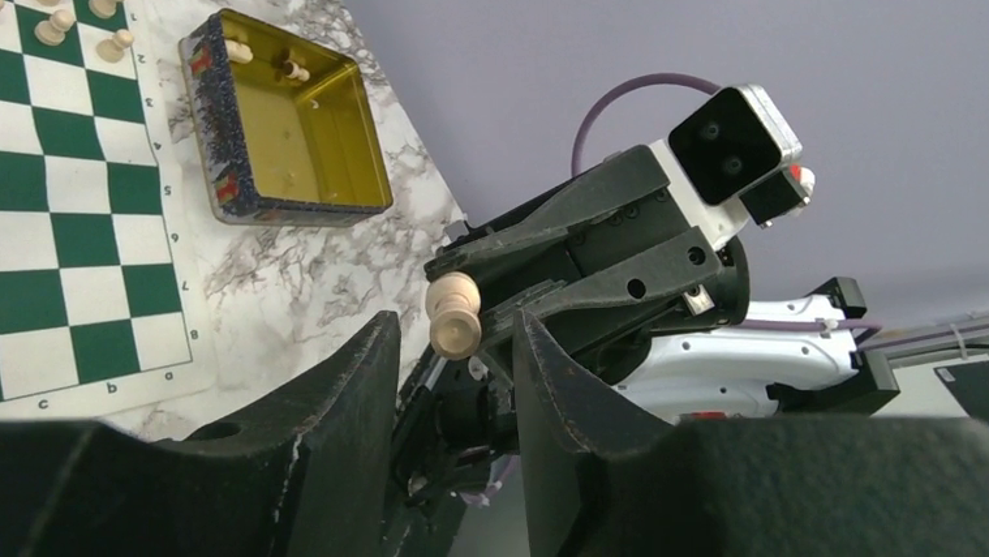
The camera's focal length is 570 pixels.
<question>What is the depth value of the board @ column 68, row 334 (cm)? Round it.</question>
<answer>34cm.</answer>
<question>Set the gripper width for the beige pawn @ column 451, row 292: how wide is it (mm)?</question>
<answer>12mm.</answer>
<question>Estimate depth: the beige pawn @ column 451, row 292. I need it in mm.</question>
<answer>162mm.</answer>
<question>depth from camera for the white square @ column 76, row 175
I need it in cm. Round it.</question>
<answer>37cm.</answer>
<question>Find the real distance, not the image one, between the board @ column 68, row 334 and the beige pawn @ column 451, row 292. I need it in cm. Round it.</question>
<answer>31cm.</answer>
